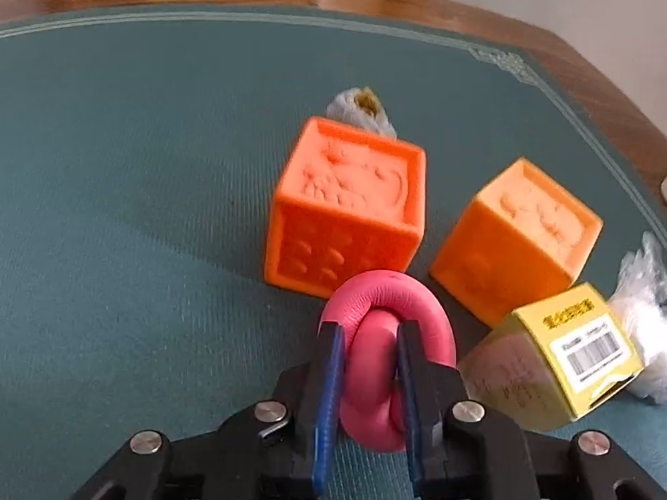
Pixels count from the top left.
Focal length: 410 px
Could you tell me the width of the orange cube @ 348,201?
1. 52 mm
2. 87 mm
1.
